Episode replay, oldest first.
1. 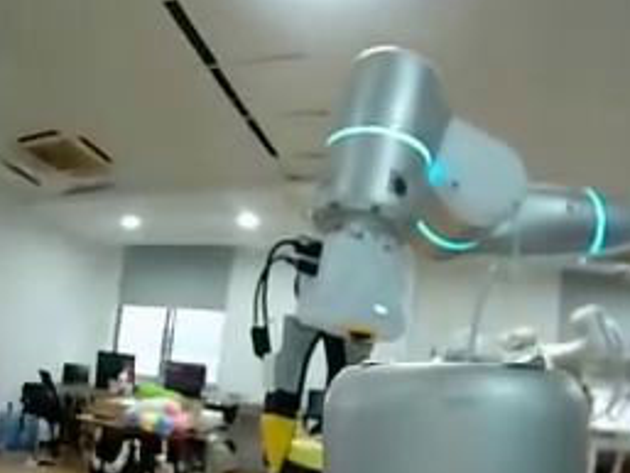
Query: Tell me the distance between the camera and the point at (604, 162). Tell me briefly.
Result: Roughly 3.07 m.
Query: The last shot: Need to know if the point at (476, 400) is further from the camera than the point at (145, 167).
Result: No
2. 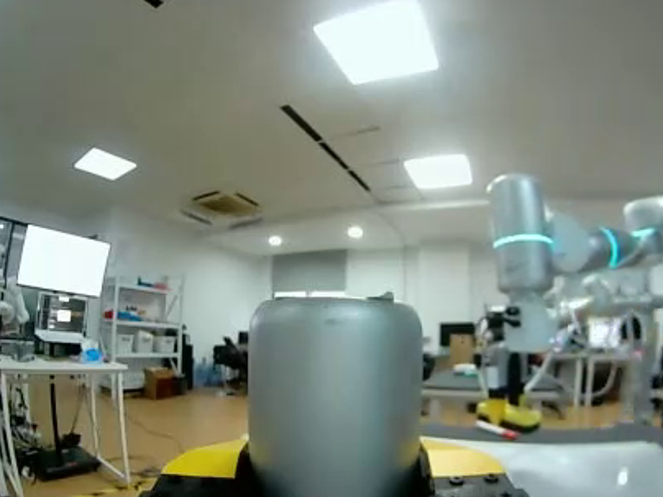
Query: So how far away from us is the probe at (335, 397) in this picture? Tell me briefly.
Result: About 0.07 m from the camera.
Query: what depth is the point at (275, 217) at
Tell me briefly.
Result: That's 4.92 m.
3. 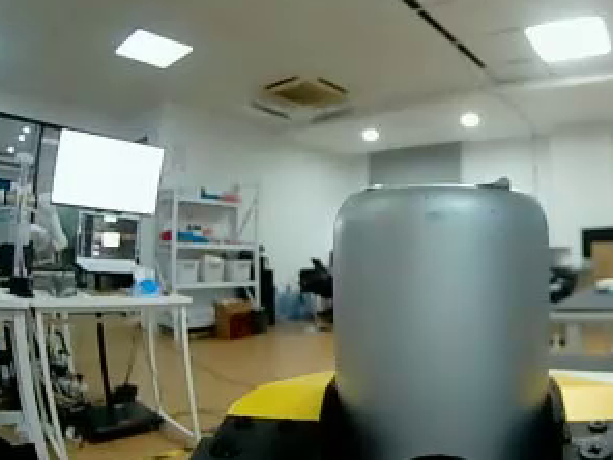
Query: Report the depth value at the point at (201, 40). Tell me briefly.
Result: Its depth is about 3.38 m.
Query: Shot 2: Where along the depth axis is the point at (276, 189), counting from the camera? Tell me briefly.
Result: It's about 4.01 m away.
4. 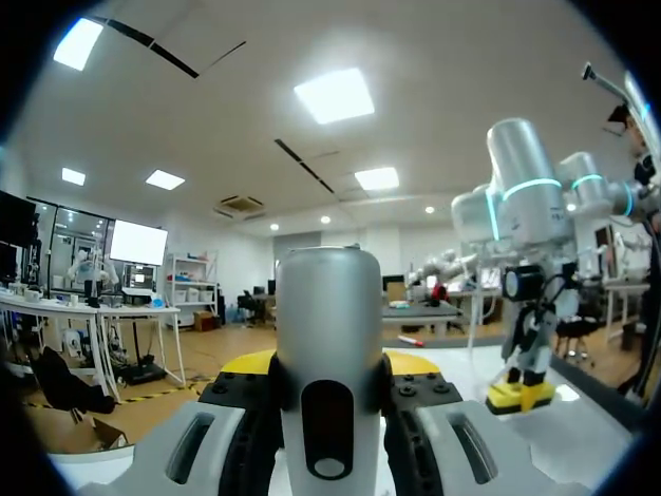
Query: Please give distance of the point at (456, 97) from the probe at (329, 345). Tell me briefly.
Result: I get 2.43 m.
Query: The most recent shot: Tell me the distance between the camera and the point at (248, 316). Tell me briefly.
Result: It's roughly 5.01 m from the lens.
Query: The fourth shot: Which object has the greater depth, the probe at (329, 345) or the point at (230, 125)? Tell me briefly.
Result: The point at (230, 125) lies farther out.
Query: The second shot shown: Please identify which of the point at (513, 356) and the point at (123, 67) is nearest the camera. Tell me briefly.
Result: The point at (513, 356) is nearer.
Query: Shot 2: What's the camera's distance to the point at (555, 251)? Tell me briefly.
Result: I'd say 0.49 m.
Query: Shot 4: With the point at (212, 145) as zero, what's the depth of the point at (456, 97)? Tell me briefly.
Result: -0.75 m, approximately.
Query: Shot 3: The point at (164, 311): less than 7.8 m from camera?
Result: Yes
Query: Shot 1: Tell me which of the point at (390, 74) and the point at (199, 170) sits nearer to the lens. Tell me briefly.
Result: The point at (390, 74) is in front.
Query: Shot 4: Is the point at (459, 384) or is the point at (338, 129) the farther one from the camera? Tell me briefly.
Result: The point at (338, 129), by depth.
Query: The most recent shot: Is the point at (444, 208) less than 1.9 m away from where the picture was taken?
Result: No
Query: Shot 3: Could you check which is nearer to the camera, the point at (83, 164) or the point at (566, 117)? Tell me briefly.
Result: Going with the point at (83, 164).
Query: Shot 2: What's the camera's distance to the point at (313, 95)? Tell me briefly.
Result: The depth is 2.39 m.
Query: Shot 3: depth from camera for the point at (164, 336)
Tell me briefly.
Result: It's about 4.42 m away.
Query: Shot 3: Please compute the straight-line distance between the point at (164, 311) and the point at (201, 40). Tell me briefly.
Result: They're about 2.87 m apart.
